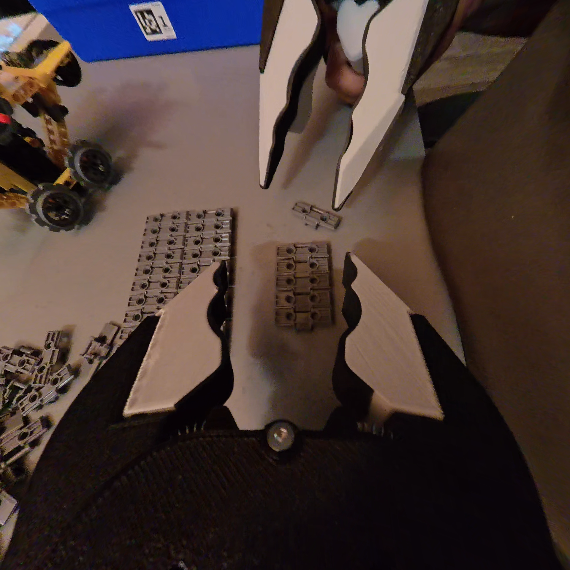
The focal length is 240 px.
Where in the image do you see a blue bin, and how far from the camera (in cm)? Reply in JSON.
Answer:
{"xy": [200, 24], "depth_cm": 27.3}

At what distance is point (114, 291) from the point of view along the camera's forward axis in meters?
0.19

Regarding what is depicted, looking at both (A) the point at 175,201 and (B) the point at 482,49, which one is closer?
(A) the point at 175,201

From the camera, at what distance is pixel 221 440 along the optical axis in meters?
0.05

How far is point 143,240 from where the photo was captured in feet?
0.64

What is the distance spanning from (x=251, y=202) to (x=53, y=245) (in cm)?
18.5

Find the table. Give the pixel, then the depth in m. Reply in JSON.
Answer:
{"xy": [185, 123], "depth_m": 0.254}

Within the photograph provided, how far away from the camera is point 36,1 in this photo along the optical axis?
0.27 m

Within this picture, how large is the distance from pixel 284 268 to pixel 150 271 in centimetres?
10.5

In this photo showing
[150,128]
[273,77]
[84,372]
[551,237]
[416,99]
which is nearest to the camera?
[551,237]

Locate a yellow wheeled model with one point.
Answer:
[37,139]

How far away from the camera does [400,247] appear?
0.17 m

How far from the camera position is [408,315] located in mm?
92

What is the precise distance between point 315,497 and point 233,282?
5.86 inches

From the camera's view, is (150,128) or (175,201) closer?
(175,201)

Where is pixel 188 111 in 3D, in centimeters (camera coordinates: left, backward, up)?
(10.6, -26.0, 18.9)

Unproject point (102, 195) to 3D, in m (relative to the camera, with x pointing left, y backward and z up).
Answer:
(0.177, -0.232, 0.087)

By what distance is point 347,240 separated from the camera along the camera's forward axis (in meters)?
0.18

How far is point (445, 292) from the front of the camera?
156 mm

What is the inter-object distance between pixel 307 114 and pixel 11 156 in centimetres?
23.4
